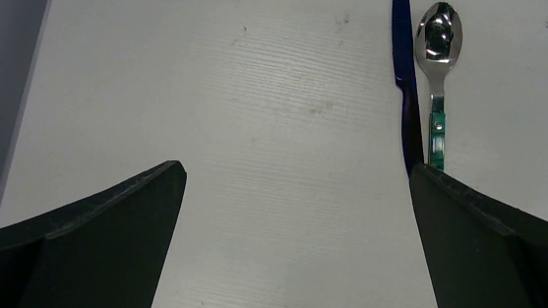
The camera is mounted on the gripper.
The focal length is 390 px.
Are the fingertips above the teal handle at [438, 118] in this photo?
No.

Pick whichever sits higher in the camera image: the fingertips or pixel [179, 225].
In the camera image, the fingertips appear higher than pixel [179, 225].

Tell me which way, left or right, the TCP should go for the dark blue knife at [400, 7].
Right, as far as I can tell.

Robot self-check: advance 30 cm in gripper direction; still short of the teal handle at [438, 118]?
No

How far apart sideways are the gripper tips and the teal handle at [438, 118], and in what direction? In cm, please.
11.6 cm right.

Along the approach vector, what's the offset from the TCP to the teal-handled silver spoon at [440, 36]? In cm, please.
Close to 18.8 cm.

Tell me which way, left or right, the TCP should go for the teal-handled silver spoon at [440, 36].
I'm going with right.

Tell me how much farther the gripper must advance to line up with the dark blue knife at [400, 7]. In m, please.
Around 0.230 m to go.

